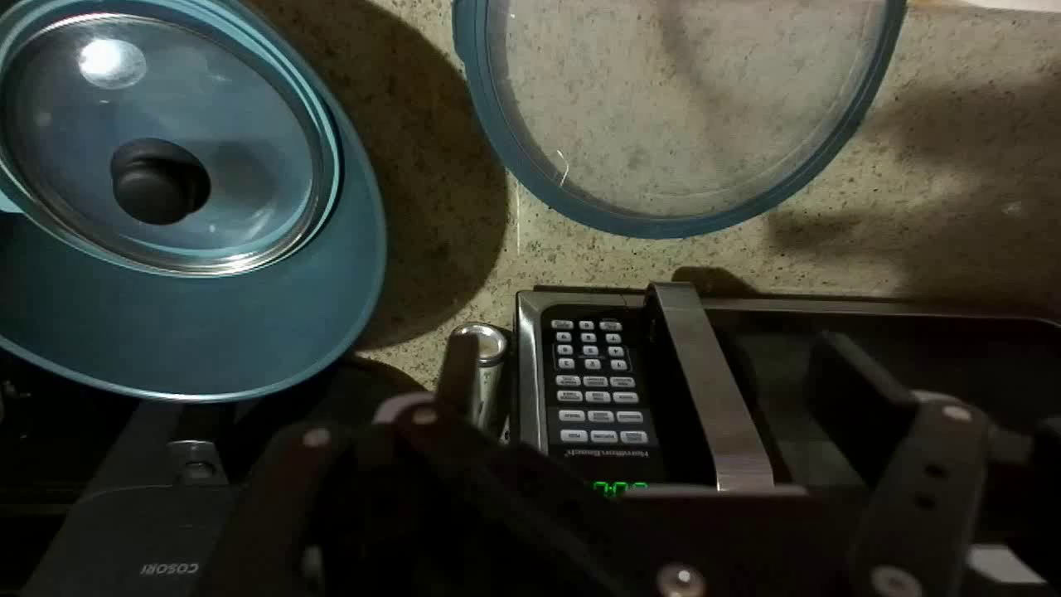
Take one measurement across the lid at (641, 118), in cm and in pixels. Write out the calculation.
Actual size: about 27.7 cm
Endpoints: (480, 118), (859, 118)
Size in the image = 859 - 480 = 379 px
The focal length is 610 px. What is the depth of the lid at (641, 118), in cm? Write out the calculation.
Distance from the camera = focal length * actual size / size in the image = 610 * 27.7 / 379 = 44.6 cm
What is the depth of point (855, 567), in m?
0.073
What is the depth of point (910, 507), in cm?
8.4
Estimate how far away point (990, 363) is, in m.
0.496
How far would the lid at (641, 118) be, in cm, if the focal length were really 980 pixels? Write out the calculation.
Distance from the camera = focal length * actual size / size in the image = 980 * 27.7 / 379 = 71.6 cm
